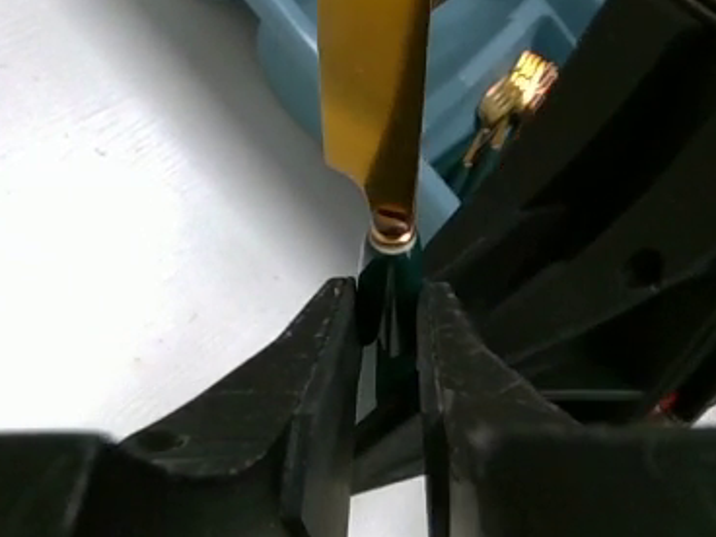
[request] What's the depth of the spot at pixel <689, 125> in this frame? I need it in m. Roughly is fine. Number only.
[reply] 0.16
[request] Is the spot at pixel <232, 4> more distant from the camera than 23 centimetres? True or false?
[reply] True
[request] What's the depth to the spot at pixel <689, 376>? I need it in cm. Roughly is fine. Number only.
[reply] 18
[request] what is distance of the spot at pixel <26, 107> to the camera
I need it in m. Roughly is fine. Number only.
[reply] 0.41
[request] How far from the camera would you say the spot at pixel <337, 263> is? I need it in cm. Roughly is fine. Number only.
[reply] 49
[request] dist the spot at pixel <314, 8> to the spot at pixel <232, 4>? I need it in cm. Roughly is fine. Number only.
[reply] 5
